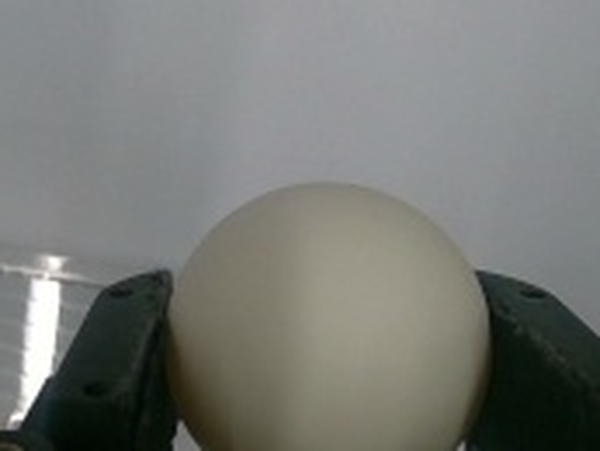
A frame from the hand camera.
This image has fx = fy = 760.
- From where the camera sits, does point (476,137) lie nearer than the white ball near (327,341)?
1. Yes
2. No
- 2
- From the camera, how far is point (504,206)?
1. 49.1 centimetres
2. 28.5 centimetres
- 2
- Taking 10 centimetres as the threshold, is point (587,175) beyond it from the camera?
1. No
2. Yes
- 2
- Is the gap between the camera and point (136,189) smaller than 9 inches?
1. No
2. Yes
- 1
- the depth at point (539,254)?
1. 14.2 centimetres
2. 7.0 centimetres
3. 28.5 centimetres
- 3
